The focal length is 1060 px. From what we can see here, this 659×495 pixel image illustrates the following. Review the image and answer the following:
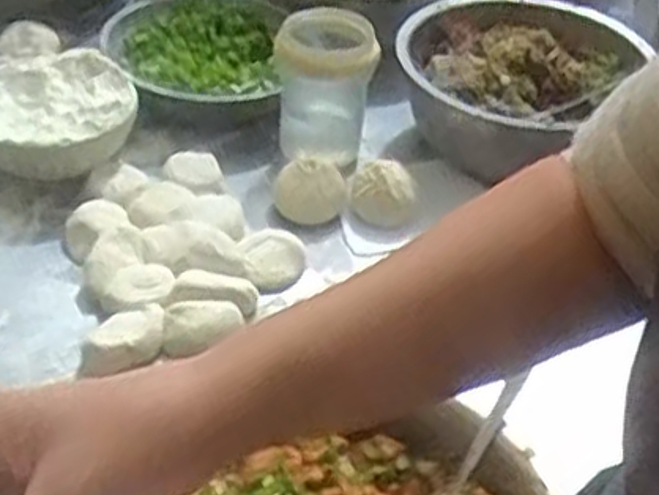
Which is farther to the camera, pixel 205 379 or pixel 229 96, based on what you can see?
pixel 229 96

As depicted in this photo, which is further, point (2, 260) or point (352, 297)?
point (2, 260)

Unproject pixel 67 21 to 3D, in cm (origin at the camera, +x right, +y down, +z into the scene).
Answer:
(-26.2, -22.6, 106.3)

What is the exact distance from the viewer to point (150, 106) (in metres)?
0.91

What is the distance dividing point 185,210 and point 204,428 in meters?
0.44

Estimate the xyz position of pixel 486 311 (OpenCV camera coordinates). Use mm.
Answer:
(69, 28, 466)

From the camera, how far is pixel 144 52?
0.99m

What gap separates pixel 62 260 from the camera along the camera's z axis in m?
0.84

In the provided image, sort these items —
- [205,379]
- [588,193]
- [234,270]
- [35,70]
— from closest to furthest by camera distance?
[205,379] → [588,193] → [234,270] → [35,70]

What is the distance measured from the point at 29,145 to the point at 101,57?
14.6 centimetres

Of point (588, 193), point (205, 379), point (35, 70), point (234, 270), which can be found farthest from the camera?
point (35, 70)

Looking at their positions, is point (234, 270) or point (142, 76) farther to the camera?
point (142, 76)

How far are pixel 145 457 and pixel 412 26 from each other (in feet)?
2.08

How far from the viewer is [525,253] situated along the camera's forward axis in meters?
0.47

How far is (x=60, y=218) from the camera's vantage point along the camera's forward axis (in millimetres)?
873

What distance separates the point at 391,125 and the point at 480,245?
51.6cm

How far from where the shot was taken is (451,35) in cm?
97.0

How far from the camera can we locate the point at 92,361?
73.0 centimetres

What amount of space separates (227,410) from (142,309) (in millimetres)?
356

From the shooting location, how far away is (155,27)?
1020 millimetres

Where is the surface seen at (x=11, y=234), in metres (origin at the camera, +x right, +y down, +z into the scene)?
(-0.257, -0.011, 0.864)

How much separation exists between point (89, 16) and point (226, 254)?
385 millimetres

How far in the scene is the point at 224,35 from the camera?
1043 millimetres
